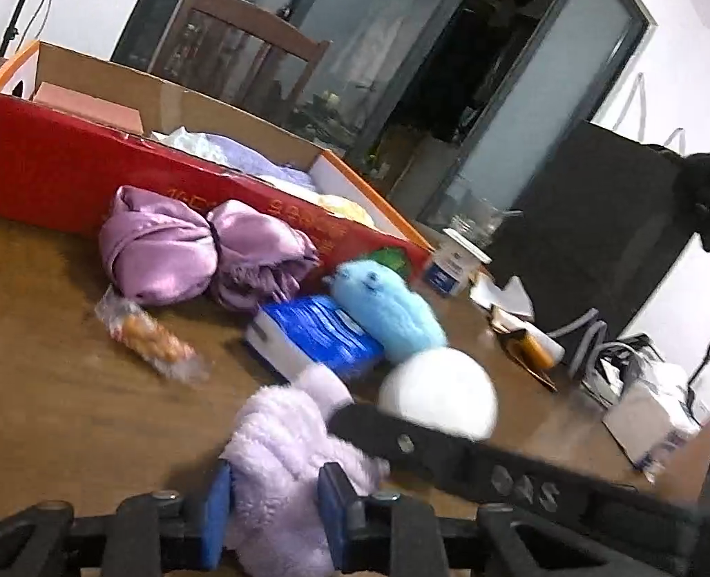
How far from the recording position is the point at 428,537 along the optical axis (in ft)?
0.27

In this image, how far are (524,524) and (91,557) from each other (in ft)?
0.28

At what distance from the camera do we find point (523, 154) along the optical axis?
270.4 centimetres

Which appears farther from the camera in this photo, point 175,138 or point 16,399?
point 175,138

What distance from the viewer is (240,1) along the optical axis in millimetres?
1122

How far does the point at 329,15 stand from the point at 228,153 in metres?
1.86

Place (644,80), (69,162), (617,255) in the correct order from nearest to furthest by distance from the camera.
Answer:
(69,162) → (617,255) → (644,80)

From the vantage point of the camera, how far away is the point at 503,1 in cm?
280.2

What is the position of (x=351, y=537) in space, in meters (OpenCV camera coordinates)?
(0.001, 0.051, 0.098)

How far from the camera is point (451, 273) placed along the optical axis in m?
0.61

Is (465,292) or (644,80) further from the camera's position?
(644,80)

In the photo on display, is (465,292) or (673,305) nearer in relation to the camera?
(465,292)

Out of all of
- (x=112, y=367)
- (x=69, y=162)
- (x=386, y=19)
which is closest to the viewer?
(x=112, y=367)

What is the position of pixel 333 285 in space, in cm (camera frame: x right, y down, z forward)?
(-1.3, -0.2, 32.7)

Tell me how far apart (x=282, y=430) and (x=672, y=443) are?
1.851ft

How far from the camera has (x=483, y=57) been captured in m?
2.96

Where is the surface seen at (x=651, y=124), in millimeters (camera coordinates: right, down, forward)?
(1869, -1054, 2721)

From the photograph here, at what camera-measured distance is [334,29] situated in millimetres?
2036

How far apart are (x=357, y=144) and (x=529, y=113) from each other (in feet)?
3.29

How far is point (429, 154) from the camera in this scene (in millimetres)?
3291

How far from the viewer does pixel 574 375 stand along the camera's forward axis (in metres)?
0.67

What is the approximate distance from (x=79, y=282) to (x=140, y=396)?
80 millimetres

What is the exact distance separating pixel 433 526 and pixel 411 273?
1.027ft
